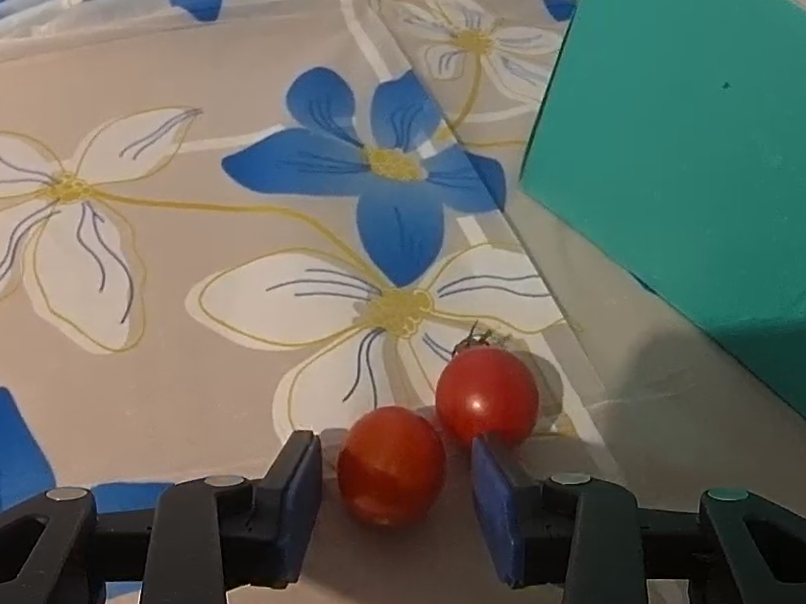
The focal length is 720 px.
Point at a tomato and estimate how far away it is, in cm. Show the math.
Pixel: (392, 453)
Opposite edges: (390, 406), (390, 525)
Size in pixels = 525 − 406 = 119 px
True size ≈ 2.7 cm
Depth = focal length × true size / size in pixels = 720 × 2.7 / 119 = 16.3 cm
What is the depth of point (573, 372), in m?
0.201
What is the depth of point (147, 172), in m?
0.232
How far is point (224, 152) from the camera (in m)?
0.243
